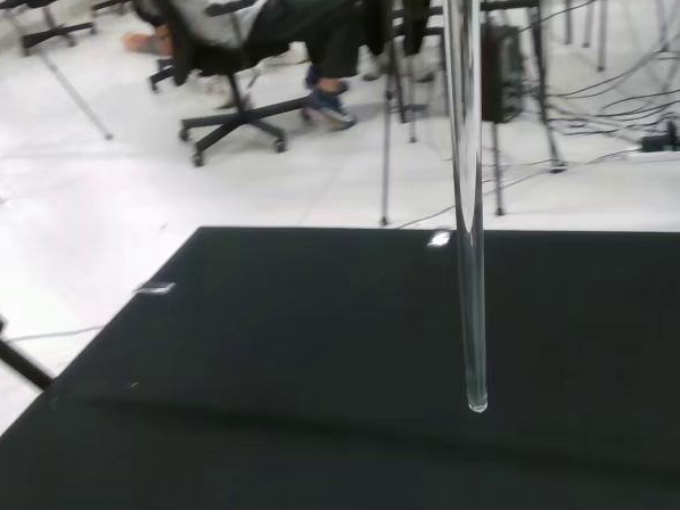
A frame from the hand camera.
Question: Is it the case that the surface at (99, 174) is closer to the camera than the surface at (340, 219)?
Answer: No.

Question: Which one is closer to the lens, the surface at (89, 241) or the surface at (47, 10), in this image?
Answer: The surface at (89, 241).

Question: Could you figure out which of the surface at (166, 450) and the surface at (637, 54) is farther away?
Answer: The surface at (637, 54).

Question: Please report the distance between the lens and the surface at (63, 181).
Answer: 3.01 m.

